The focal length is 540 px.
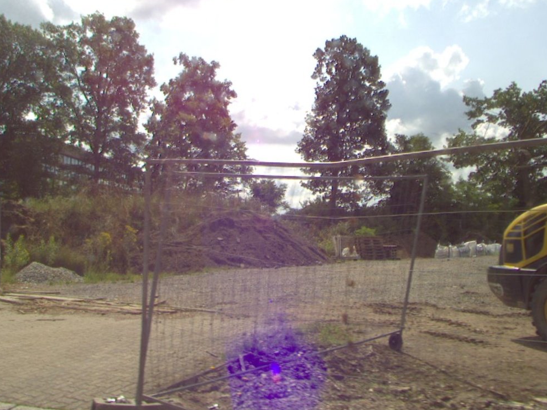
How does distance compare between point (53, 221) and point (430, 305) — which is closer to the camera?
point (430, 305)

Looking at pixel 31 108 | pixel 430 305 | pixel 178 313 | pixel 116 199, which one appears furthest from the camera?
pixel 31 108

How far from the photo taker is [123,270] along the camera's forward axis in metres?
17.5

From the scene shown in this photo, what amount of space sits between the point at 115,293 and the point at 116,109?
194 ft

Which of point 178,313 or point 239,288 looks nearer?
point 178,313

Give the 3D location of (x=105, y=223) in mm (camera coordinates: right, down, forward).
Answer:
(-6084, 652, 19470)

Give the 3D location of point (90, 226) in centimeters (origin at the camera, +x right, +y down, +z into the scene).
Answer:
(-648, 76, 1905)

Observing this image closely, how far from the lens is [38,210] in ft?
63.5

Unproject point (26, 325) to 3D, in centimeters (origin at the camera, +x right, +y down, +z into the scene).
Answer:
(-375, 175, 809)

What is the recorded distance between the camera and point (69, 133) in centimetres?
5904

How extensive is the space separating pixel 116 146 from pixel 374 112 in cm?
2810

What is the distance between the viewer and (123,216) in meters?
19.8

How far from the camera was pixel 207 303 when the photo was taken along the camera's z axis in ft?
32.8

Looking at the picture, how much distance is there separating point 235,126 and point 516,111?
31.5 meters

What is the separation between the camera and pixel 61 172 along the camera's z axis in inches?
2528

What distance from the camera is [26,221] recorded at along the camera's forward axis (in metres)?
18.5

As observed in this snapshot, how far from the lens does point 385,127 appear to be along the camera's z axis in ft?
196

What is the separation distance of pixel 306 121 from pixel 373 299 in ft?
169

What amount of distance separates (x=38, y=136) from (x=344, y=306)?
64558 millimetres

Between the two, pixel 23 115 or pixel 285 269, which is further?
pixel 23 115

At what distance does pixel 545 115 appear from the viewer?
61.3 metres

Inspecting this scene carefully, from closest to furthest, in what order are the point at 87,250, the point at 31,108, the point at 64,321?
the point at 64,321 → the point at 87,250 → the point at 31,108

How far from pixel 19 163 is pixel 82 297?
55.8 meters
